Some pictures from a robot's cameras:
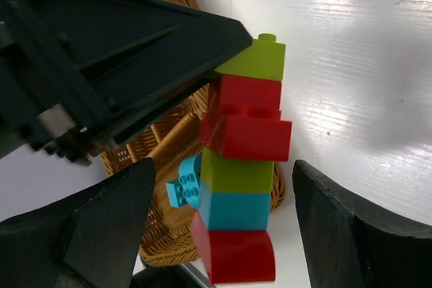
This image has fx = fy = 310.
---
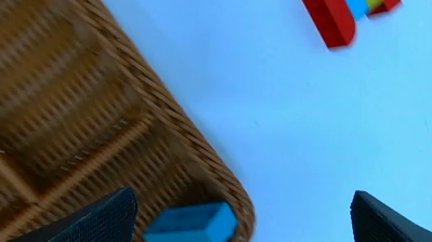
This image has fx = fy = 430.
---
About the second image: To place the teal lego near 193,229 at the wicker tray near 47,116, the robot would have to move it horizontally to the left in the image.
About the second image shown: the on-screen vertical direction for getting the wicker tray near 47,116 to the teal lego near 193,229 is down
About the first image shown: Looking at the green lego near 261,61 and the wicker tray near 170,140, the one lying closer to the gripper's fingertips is the green lego.
